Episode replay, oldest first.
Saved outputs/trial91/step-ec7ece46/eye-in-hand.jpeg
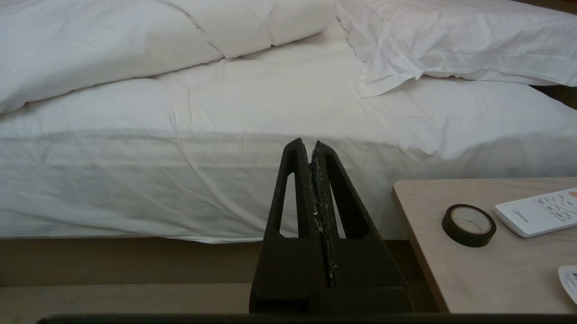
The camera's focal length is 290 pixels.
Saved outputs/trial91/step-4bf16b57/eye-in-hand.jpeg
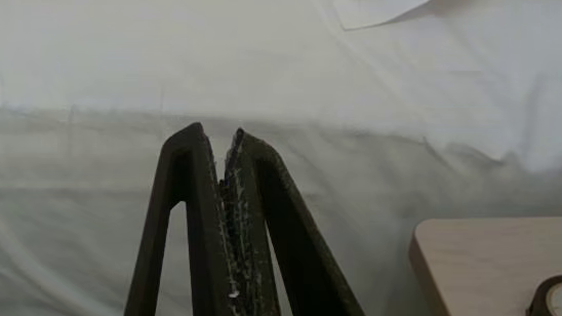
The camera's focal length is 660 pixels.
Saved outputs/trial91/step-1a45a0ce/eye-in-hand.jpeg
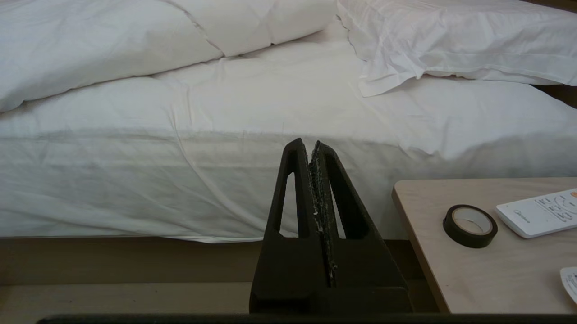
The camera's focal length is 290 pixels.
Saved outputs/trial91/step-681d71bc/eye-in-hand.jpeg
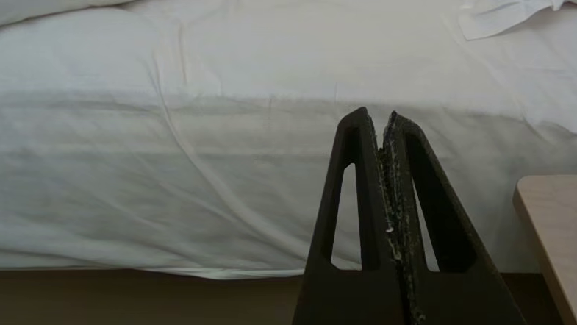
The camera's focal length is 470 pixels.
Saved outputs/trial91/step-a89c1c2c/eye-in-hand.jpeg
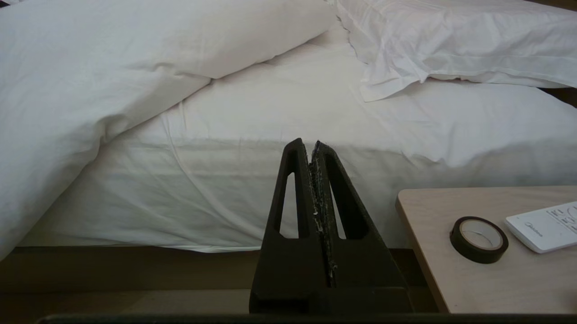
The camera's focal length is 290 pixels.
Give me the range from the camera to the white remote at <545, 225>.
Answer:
Close to 35.1cm.
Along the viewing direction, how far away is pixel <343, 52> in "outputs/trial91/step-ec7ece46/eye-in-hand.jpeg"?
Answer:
Roughly 68.8cm from the viewpoint.
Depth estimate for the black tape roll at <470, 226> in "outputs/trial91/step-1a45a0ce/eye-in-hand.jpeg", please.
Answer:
It's roughly 36.1cm from the lens.
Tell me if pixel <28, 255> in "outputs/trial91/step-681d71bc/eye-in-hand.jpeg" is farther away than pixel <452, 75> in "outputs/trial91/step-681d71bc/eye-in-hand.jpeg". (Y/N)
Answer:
Y
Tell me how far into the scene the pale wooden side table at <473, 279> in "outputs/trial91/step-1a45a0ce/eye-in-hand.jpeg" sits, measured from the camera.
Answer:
Roughly 31.2cm from the viewpoint.
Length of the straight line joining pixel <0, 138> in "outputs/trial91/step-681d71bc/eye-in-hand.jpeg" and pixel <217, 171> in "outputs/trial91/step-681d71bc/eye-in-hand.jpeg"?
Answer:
Looks like 21.6cm.
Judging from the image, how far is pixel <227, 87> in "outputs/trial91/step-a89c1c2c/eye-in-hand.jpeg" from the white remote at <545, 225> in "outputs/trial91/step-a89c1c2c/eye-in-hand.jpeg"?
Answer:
About 50.5cm.
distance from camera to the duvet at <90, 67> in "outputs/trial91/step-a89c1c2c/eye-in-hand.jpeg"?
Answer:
About 44.6cm from the camera.
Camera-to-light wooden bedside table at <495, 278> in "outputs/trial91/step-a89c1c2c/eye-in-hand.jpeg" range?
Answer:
Roughly 31.0cm.
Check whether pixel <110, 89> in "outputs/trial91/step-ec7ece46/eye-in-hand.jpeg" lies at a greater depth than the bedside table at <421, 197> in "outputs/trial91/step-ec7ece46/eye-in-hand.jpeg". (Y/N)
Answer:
Y
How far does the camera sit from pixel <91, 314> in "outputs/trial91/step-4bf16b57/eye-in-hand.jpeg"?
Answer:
That's 51.1cm.
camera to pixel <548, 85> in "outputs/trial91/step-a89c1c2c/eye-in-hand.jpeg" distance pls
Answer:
Roughly 52.7cm.
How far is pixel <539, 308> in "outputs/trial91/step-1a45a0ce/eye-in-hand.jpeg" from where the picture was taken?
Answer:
The camera is 29.5cm from pixel <539, 308> in "outputs/trial91/step-1a45a0ce/eye-in-hand.jpeg".
